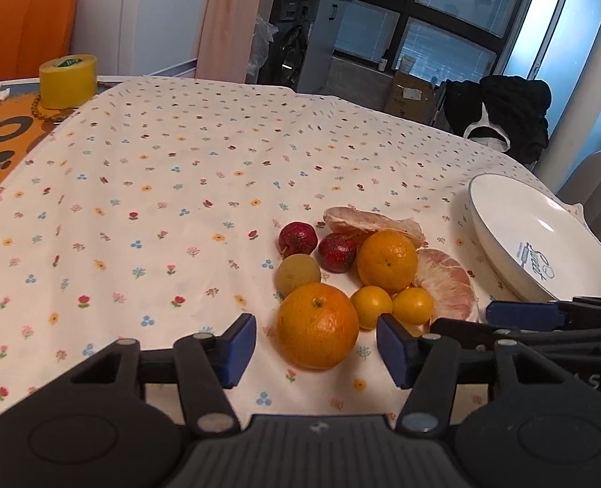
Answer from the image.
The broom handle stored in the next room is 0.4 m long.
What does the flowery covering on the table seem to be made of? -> It seems to be made of fabric or a thin, flexible plastic.
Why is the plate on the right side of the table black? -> It isn't black; it's white.
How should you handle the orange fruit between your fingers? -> Grip it gently and evenly so you don't bruise or squash it.
I want to know how far the point at [302, 4] is from the camera. Report lengths in cm. Digits only. -> 150.1
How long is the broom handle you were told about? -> 0.4 m
